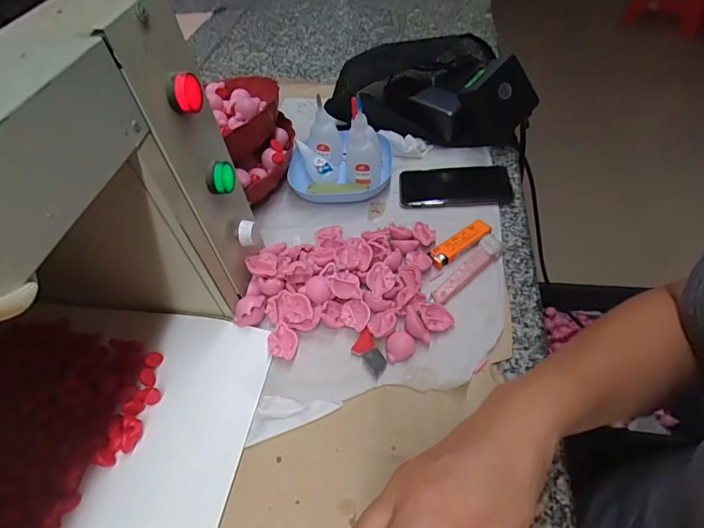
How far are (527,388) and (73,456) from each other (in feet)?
1.164

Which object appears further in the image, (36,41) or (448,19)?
(448,19)

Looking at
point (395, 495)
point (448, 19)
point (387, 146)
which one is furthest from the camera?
point (448, 19)

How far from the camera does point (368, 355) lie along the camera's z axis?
0.390 meters

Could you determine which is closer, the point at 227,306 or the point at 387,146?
the point at 227,306

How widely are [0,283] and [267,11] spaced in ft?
3.492

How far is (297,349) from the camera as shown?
1.334 feet

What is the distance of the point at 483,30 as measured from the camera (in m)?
0.846

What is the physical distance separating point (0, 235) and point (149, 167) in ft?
0.323

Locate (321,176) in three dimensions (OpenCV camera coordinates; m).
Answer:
(-0.042, -0.119, 0.562)

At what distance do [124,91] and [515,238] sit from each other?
1.309 ft

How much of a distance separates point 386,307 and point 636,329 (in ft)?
0.681

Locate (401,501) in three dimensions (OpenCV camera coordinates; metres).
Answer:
(0.026, 0.124, 0.217)

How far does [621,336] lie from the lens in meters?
0.309

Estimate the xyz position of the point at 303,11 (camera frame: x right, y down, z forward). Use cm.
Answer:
(-12.2, -64.0, 105.5)

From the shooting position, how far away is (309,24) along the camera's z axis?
1.016 m

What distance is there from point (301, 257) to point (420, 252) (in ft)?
0.432

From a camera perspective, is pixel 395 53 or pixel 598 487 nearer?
pixel 598 487

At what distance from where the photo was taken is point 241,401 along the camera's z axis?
1.304 feet

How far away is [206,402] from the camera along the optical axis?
1.273 ft

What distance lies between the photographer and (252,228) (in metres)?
0.415

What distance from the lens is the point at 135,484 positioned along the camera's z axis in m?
0.340

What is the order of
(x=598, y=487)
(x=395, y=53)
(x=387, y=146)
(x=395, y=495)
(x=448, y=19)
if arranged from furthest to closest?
(x=448, y=19), (x=395, y=53), (x=387, y=146), (x=598, y=487), (x=395, y=495)
